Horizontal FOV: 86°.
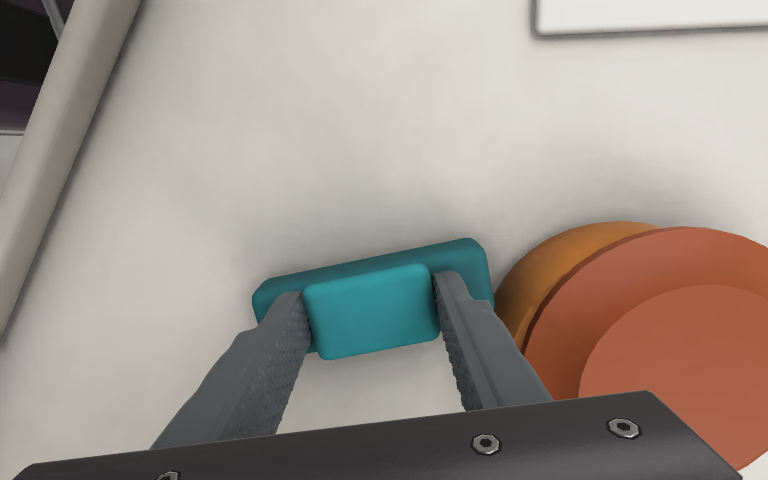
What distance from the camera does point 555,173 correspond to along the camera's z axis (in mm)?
197

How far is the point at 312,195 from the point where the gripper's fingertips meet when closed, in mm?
61

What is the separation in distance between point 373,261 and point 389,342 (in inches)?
1.49

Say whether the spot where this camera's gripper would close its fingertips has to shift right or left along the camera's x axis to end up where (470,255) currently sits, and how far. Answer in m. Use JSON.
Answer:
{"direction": "right", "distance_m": 0.044}

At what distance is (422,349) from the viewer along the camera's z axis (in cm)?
21.8

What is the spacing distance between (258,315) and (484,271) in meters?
0.104

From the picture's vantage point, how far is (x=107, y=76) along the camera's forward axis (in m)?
0.184

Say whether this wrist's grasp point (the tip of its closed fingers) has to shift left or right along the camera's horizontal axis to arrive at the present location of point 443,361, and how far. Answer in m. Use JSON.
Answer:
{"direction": "right", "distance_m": 0.037}

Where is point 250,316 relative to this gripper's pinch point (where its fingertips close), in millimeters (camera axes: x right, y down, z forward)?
(-64, 10, 32)

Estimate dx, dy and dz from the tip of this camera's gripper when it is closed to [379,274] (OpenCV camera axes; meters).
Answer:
(0.004, -0.015, -0.010)

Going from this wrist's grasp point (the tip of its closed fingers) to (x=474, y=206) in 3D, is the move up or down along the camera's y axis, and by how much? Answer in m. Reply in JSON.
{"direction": "up", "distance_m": 0.046}

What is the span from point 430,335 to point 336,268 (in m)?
0.053

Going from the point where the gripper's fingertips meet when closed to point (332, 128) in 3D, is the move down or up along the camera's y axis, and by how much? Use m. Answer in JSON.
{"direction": "up", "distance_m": 0.082}

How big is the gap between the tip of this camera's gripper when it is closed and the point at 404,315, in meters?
0.017

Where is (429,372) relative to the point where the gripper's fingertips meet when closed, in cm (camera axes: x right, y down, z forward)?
(3.0, 4.1, 3.8)

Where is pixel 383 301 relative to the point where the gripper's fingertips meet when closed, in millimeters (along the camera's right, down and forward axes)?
(6, -4, -9)

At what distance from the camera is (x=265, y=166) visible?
0.197 meters

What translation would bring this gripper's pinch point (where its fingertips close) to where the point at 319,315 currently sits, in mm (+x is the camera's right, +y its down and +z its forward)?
(-22, 2, -7)

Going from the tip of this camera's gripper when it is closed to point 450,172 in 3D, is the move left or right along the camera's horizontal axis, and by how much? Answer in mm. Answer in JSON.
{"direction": "right", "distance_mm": 38}

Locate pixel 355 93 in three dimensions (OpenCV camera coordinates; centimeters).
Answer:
(-1.3, -6.7, 18.9)
